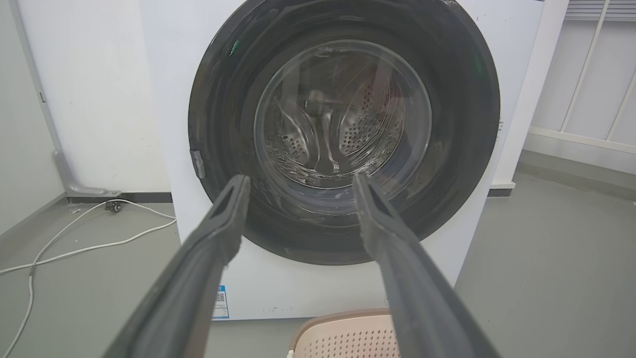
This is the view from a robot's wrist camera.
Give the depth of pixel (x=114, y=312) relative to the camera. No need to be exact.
26 inches
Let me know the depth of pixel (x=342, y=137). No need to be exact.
20 inches
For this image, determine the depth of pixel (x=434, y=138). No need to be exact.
18 inches
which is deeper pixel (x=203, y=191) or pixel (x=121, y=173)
Pixel (x=121, y=173)
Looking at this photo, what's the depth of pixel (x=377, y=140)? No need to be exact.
20 inches
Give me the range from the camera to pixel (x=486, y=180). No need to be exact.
21 inches
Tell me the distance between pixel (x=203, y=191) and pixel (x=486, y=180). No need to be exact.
21 inches
